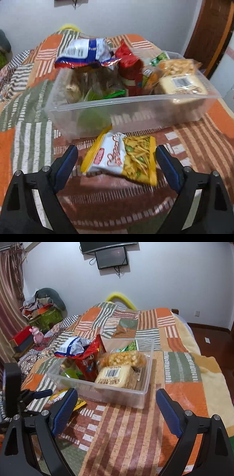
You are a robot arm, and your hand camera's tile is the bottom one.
What's the z-distance of the surface at (63, 350) from the camera (centimetres)? Round it. Don't use digits. Twenty-seven centimetres
How much distance separates the camera from the bin near (119, 395) (centimetres)? Round it. Don't use digits. Nineteen centimetres
How far from the camera would you say the surface at (194, 365) is (centimetres)? Round it. Don't use digits. Twenty-four centimetres
Need to know how much deeper the surface at (40, 311) is than the surface at (177, 379). (Unit: centimetres) Round it. Don't use digits. Ninety-nine centimetres
